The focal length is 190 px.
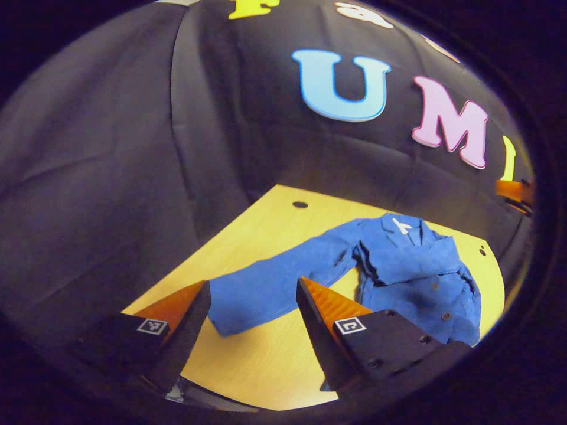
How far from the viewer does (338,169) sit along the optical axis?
62.7cm

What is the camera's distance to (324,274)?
0.32 meters

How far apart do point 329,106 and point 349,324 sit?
0.61 meters

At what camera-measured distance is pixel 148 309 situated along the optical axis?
0.07m

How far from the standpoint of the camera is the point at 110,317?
47mm

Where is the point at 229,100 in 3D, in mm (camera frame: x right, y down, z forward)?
(-176, -469, 558)

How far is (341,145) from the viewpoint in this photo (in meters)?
0.57

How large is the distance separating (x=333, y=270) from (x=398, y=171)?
0.47 meters

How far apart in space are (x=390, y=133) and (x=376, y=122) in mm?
59

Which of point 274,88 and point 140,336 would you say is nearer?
point 140,336

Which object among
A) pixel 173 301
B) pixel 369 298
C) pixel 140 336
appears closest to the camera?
pixel 140 336

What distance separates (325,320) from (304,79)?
25.59 inches

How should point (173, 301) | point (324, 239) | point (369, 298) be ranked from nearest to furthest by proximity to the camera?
point (173, 301), point (369, 298), point (324, 239)

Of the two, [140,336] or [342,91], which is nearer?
[140,336]

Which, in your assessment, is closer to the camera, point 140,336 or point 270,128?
point 140,336

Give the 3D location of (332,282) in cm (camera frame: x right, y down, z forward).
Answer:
(9.3, 14.2, 31.5)

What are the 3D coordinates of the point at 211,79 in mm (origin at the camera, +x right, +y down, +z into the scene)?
(-229, -551, 481)

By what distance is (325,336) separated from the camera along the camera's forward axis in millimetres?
74

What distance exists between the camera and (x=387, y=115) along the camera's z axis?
0.46 meters

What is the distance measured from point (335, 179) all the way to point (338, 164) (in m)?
0.06

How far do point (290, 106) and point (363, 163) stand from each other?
12.53 inches

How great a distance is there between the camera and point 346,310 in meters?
0.09

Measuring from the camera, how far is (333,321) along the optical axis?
8.1 cm
